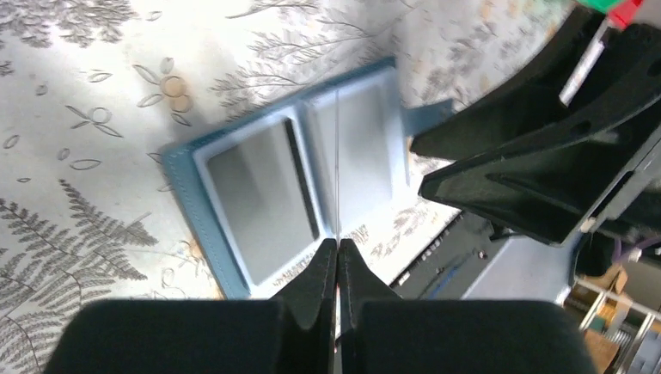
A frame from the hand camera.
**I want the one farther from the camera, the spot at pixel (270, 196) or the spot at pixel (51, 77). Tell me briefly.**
The spot at pixel (270, 196).

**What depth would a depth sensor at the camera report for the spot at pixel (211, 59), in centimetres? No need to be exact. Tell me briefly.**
Close to 17 cm.

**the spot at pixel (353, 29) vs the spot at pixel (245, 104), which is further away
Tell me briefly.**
The spot at pixel (353, 29) is the farther one.

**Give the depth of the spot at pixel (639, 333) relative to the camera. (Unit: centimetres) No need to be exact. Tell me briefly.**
318 cm from the camera.

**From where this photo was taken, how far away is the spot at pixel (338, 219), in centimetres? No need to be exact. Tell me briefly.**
It's roughly 24 cm from the lens.

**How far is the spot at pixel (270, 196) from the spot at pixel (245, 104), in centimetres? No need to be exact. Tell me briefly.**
My estimate is 5 cm.

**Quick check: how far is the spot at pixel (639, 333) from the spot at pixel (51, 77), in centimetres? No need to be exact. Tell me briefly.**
approx 443 cm

